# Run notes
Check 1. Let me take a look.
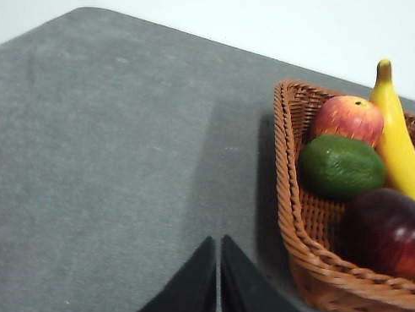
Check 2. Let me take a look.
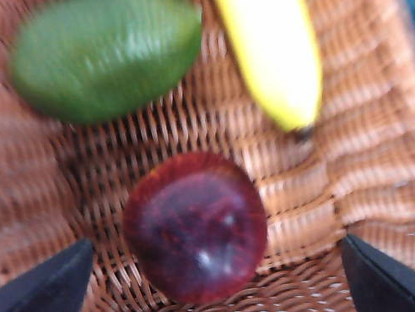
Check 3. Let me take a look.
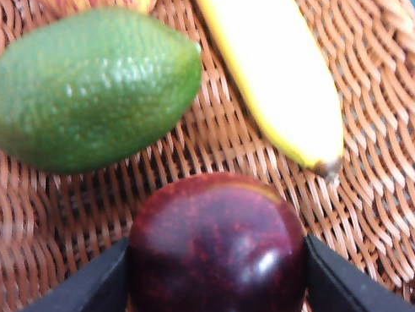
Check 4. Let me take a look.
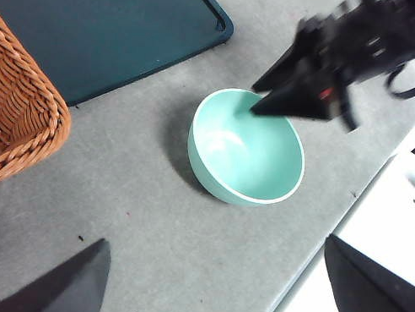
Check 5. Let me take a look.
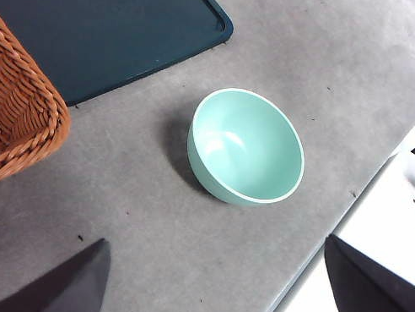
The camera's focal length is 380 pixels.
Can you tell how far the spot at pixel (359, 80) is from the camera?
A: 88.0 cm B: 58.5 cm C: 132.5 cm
B
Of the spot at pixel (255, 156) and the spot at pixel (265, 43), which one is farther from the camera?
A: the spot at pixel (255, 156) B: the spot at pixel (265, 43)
B
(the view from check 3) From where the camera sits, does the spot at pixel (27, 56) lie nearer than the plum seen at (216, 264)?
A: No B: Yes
A
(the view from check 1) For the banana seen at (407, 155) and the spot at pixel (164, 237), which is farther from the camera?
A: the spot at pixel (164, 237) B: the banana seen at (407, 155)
B
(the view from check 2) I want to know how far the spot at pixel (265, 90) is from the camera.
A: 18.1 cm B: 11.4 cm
A
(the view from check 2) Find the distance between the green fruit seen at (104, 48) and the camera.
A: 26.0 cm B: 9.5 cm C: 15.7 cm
C
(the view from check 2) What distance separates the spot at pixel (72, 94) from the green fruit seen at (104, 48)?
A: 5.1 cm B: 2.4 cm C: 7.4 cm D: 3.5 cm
B
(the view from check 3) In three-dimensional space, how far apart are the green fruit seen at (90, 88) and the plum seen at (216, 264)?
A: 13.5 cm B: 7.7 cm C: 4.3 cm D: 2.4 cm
B
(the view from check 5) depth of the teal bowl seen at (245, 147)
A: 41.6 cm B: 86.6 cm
A
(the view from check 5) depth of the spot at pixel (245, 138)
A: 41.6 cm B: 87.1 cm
A
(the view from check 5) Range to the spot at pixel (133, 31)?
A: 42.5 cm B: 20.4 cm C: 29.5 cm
A
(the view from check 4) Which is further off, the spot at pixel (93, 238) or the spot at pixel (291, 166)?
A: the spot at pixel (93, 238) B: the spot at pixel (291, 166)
B
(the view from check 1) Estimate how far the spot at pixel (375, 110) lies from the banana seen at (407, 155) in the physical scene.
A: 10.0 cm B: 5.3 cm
B
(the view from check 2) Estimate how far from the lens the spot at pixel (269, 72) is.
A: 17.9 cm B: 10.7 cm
A
